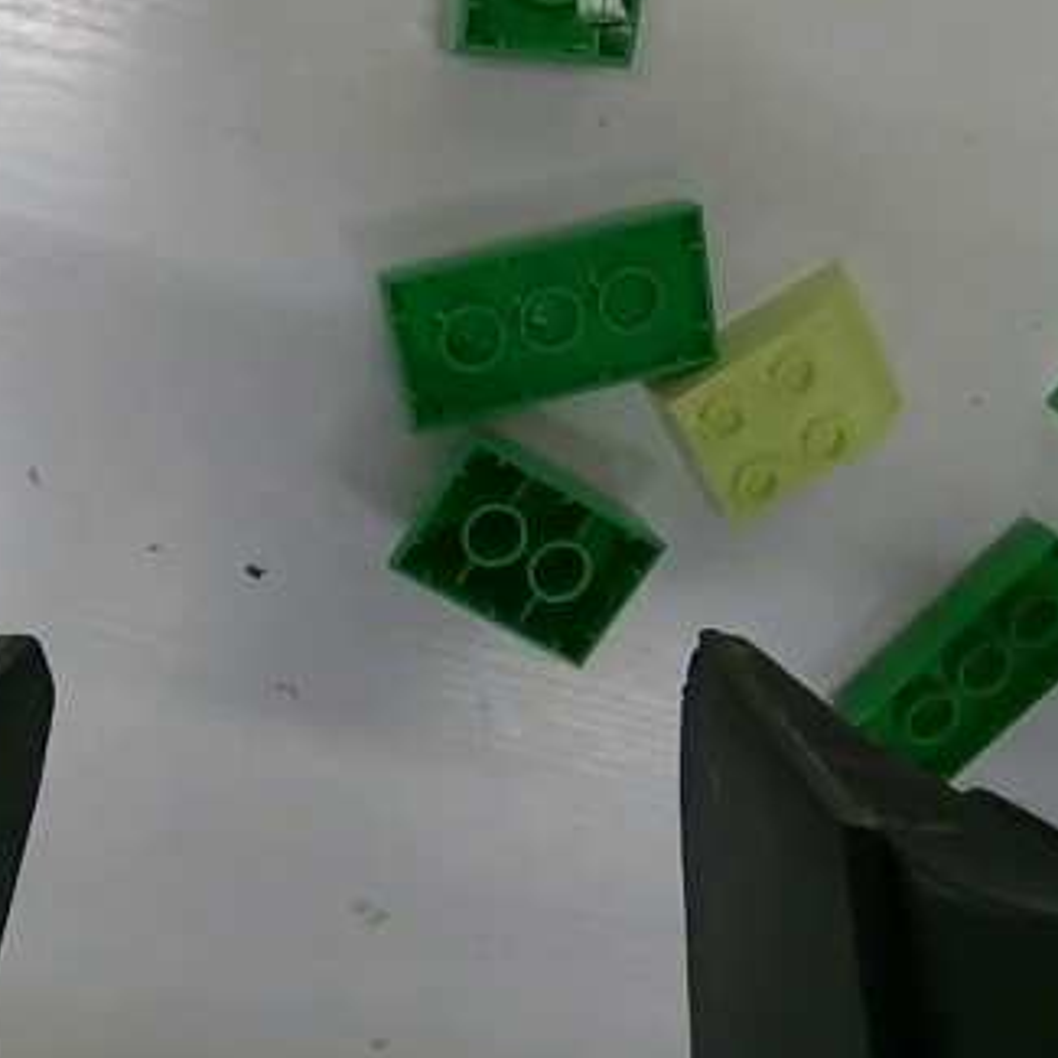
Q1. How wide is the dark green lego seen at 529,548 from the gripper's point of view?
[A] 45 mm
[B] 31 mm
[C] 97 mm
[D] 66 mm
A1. A

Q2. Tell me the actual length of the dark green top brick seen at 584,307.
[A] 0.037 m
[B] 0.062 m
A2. B

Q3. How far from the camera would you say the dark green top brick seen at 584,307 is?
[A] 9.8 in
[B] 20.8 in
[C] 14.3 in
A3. A

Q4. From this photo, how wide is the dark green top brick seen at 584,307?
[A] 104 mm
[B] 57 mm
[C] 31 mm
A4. C

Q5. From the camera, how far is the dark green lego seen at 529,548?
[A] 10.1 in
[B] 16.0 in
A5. A

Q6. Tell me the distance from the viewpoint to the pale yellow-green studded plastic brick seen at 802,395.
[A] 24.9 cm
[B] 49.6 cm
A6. A

